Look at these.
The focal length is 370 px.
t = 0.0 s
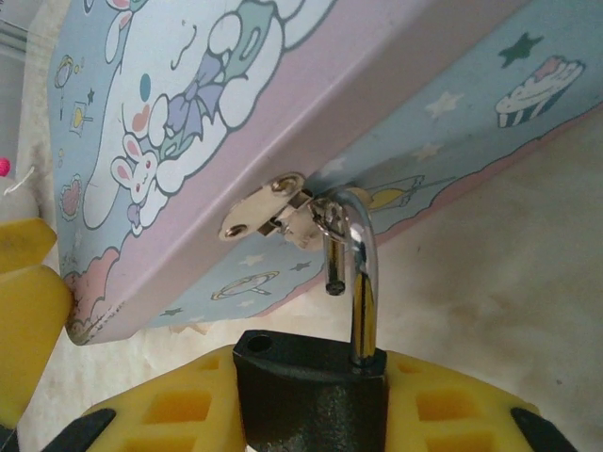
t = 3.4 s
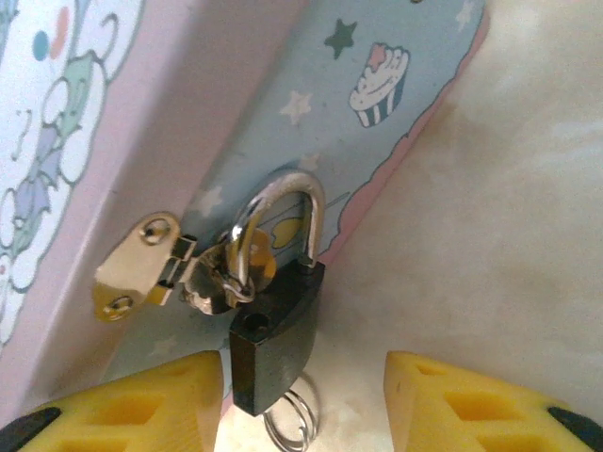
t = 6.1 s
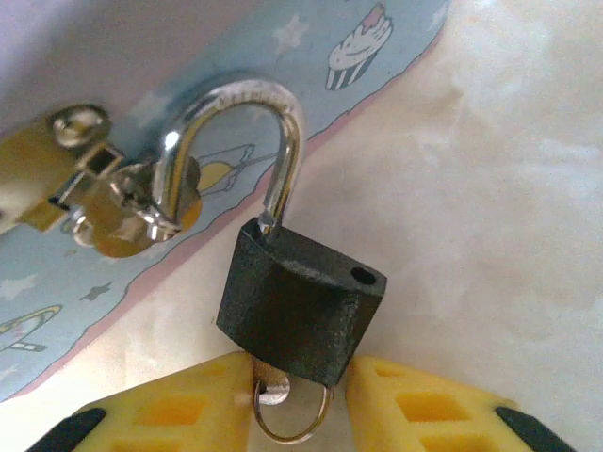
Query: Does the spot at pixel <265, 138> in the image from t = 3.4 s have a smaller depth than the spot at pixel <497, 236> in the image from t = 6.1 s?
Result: Yes
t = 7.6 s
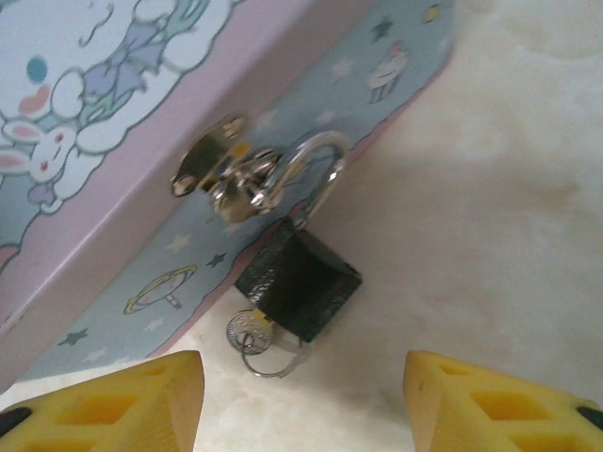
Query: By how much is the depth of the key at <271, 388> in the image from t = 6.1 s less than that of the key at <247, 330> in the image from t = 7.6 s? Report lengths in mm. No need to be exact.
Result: 45
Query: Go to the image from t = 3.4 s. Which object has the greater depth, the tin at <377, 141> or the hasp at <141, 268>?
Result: tin
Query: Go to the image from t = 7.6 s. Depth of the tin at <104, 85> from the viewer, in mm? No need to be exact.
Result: 75
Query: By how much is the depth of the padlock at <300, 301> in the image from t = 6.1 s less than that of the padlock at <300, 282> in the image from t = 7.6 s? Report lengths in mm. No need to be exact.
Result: 38
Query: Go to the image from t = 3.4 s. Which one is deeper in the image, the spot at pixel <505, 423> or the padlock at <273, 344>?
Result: padlock at <273, 344>
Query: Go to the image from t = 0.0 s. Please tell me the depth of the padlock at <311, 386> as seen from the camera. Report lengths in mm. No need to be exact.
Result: 73
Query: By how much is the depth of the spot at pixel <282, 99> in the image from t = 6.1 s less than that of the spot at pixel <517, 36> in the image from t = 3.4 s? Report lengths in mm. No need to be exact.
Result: 25
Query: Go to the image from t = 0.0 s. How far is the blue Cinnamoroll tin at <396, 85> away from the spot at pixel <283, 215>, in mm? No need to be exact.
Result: 34
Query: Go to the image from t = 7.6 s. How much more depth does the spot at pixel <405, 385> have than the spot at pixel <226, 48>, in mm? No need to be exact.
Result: 27
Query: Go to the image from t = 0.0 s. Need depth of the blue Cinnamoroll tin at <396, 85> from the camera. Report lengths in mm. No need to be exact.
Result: 55
